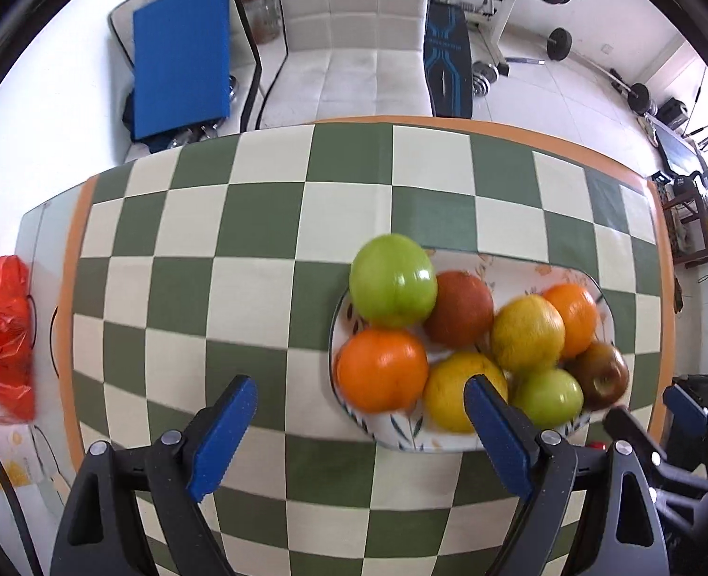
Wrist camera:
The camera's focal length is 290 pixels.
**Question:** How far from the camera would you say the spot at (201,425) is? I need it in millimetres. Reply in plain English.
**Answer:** It's about 78 millimetres away.

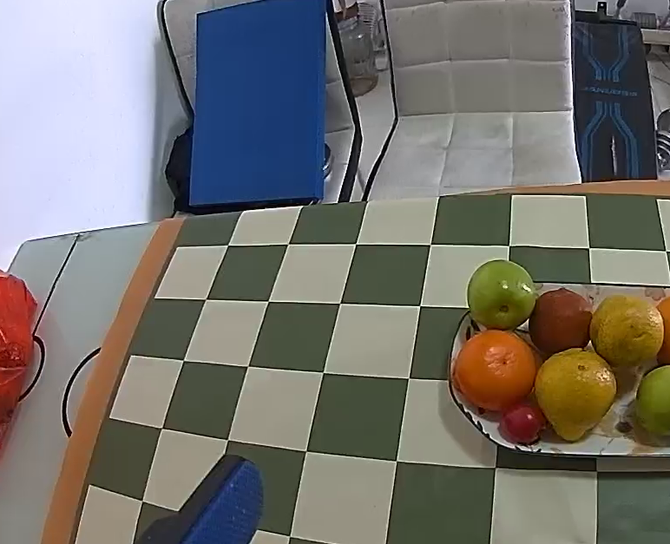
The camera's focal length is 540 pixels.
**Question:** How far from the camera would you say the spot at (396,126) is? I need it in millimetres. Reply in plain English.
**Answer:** It's about 1186 millimetres away.

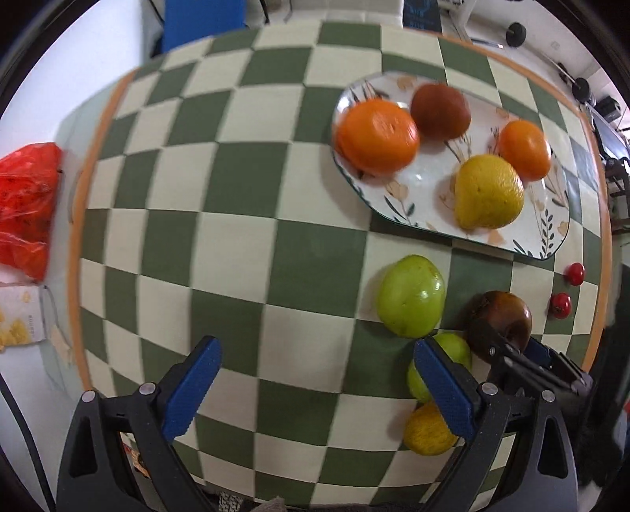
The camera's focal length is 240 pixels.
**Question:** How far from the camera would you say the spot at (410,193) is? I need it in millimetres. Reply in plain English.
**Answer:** It's about 188 millimetres away.

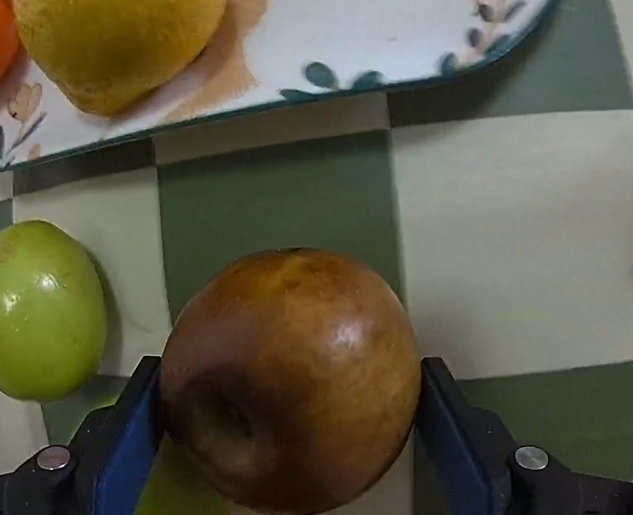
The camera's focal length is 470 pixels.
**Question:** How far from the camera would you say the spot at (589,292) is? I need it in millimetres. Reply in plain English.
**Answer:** It's about 121 millimetres away.

